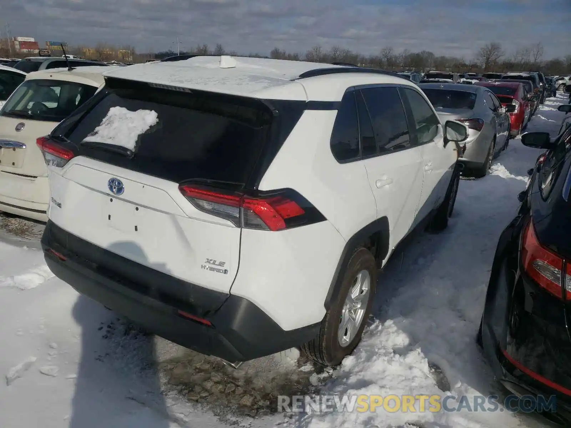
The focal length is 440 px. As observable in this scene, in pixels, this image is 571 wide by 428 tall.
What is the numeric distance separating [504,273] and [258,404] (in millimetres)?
1715

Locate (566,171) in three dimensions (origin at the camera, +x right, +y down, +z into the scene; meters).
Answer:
(1.73, -0.26, 2.72)

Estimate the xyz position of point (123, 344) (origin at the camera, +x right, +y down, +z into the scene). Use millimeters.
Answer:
(-1119, 904, 3047)

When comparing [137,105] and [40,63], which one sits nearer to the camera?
[137,105]

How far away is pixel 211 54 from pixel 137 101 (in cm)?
157

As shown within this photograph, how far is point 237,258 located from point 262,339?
0.46 m

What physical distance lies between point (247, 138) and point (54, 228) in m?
1.49

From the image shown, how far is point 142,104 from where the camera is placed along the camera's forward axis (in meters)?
2.58

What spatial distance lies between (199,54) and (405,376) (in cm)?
309

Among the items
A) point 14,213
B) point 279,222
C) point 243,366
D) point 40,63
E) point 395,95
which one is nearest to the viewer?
point 279,222

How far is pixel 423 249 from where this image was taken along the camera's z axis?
4.97m

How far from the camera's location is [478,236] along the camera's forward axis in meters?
5.25

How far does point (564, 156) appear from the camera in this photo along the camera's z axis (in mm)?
3211

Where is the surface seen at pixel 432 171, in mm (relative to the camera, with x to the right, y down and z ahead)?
(1384, -405, 4152)

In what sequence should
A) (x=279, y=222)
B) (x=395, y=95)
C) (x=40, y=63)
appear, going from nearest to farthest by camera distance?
(x=279, y=222)
(x=395, y=95)
(x=40, y=63)

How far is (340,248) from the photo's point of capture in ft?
8.22

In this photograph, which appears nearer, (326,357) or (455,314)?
(326,357)

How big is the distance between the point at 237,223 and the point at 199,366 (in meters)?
1.34

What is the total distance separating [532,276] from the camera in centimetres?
225

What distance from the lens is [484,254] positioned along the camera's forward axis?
15.6 ft

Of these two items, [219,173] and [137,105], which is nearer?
[219,173]

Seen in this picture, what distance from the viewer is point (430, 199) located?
433cm

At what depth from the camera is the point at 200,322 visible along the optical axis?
2188 millimetres
